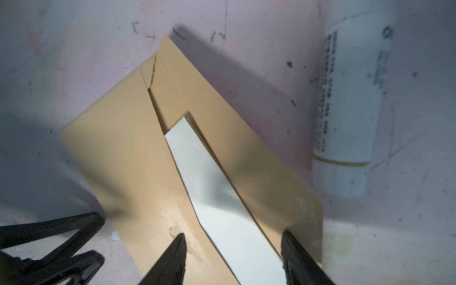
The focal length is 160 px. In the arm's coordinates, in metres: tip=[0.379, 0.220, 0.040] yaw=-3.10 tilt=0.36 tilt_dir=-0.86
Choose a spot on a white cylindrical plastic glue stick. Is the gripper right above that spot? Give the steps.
White cylindrical plastic glue stick: pixel (360, 21)
Spot straight below the gripper: (236, 220)
Offset right in the picture ≈ 0.052 m
Offset up in the picture ≈ 0.102 m
Picture right, in the arm's axes = (cos(yaw), sin(yaw)) = (cos(-3.10), sin(-3.10)) = (-0.999, -0.042)
Picture up, in the arm's axes = (-sin(yaw), cos(yaw)) = (0.042, -0.999)
Move = offset right × picture right + offset up × picture up = 0.052 × (-0.999, -0.042) + 0.102 × (0.042, -0.999) = (-0.048, -0.104) m
Goal = tip + move = (0.379, 0.220) + (-0.048, -0.104) = (0.331, 0.116) m
Distance to move = √((-0.048)² + (-0.104)²) = 0.115 m
Lined up (within 0.02 m)? 0.115 ≥ 0.02, so no
